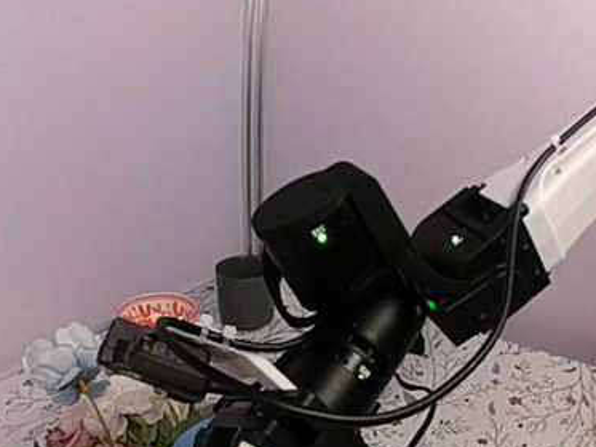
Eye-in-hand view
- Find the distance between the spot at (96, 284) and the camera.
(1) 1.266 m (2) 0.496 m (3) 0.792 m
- (3) 0.792 m
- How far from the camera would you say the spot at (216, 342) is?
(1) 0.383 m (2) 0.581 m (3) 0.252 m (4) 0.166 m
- (3) 0.252 m
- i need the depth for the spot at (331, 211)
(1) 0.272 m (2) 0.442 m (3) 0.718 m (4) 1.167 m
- (1) 0.272 m
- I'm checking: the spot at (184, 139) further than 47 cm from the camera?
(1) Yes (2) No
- (1) Yes
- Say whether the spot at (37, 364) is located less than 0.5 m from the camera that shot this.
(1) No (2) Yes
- (2) Yes
